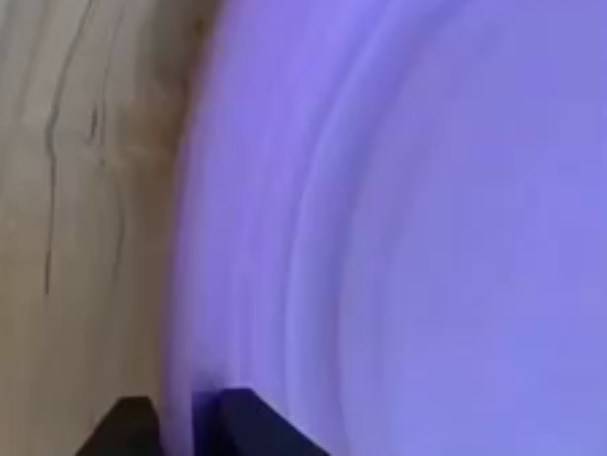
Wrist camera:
The distance between the lens and the surface at x=384, y=446 is five inches.
As the crow flies, the surface at x=384, y=446 to the surface at x=524, y=109 is two inches.
In the comparison between the surface at x=449, y=160 and the surface at x=174, y=365, the closer to the camera is the surface at x=174, y=365.
Along the camera's viewing axis, the surface at x=524, y=109 is six inches out.
Measured from the camera, the surface at x=443, y=414 is five inches away.
Seen from the camera, the surface at x=419, y=192 lies at a depth of five inches.
The range from the camera to the surface at x=4, y=33 is five inches.
